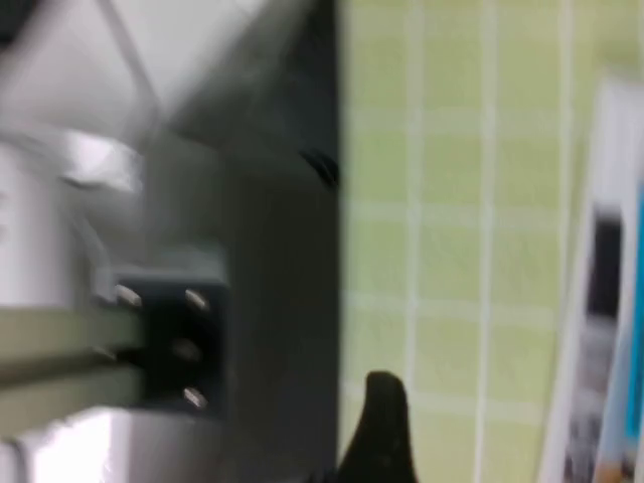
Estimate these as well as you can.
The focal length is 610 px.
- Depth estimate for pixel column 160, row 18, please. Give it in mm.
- 416 millimeters, roughly.
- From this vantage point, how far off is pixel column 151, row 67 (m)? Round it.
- I'd say 0.41 meters.
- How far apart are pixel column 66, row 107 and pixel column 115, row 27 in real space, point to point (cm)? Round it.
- 6 centimeters or so.
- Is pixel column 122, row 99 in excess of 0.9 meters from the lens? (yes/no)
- No
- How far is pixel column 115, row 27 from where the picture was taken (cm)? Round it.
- It's about 42 centimeters away.
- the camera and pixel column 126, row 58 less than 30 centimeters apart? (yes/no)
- No
